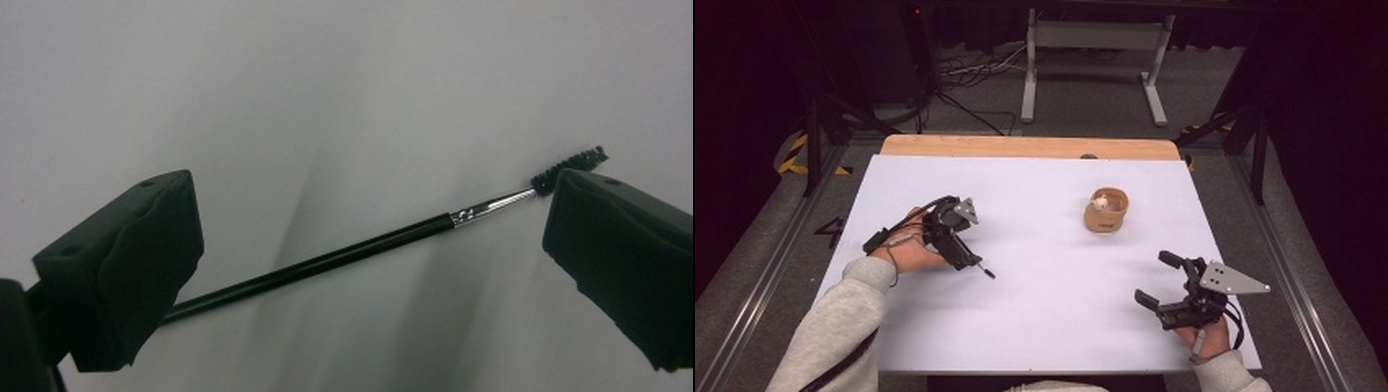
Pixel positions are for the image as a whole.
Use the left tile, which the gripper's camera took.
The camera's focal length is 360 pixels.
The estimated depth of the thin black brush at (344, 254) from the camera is 12.4 cm.
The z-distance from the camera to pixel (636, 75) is 12.5 cm.
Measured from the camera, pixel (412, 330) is 12.0 cm away.
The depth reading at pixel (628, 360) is 11.3 cm.
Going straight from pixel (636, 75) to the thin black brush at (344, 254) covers 12.2 cm.
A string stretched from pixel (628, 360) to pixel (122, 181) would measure 18.9 cm.
